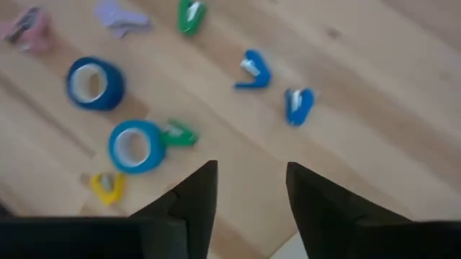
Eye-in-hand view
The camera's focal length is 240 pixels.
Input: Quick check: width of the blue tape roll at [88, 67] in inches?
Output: Around 2.5 inches across.
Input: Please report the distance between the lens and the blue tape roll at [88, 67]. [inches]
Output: Maybe 10.5 inches.
